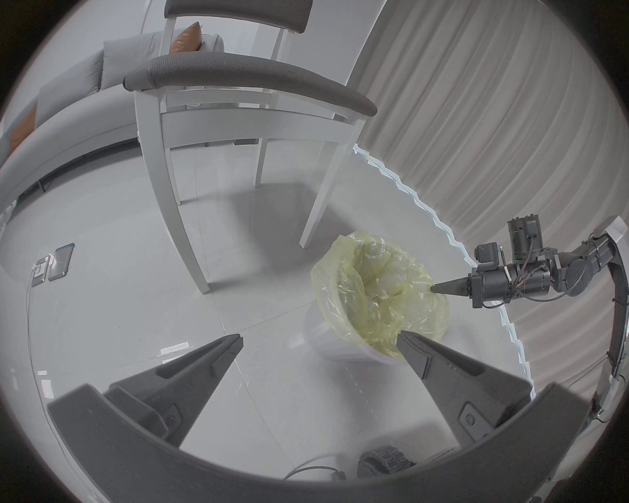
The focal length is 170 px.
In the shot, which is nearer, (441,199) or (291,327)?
(291,327)

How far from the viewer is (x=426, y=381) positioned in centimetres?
6.1

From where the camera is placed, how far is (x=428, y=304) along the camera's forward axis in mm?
271

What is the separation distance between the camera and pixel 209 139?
15.9 cm

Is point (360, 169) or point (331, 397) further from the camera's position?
point (360, 169)

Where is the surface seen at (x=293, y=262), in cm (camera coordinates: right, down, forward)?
(-6.6, 3.1, 52.4)

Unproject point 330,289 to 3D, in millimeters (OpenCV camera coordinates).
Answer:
(22, 51, 228)

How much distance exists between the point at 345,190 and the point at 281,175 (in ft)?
1.179

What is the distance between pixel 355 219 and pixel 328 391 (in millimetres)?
673

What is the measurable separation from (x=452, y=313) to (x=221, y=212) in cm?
106.2

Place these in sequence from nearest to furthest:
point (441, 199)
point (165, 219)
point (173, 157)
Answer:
point (165, 219) → point (173, 157) → point (441, 199)

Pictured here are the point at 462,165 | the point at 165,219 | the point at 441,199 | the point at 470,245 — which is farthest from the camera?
the point at 441,199

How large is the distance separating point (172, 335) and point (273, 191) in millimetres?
637

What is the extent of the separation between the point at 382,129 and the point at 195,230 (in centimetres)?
166.0

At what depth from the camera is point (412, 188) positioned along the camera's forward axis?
129.2 cm

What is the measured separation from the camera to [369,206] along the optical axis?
0.901 metres

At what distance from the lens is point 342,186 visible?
944 mm

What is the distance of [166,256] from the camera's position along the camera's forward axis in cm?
39.2

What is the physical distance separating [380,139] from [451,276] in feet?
4.333

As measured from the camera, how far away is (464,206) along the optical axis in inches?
38.85

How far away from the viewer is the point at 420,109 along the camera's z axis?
3.162 ft

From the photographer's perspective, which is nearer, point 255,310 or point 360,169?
point 255,310

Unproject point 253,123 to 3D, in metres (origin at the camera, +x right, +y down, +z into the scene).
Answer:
(-0.077, -0.163, 0.176)
